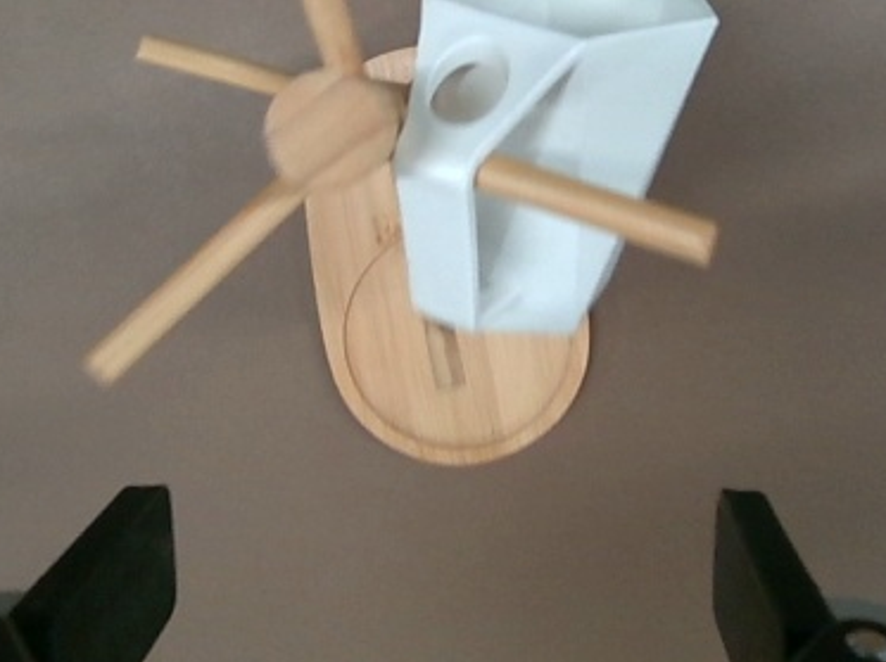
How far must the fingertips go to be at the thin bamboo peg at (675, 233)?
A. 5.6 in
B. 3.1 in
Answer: B. 3.1 in
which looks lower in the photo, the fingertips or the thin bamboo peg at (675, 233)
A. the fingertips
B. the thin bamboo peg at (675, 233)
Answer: A. the fingertips
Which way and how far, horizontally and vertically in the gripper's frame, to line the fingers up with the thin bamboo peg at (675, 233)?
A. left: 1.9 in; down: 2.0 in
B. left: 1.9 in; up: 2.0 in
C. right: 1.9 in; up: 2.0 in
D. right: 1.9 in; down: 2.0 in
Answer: C. right: 1.9 in; up: 2.0 in
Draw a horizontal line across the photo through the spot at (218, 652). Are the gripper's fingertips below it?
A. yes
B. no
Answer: B. no
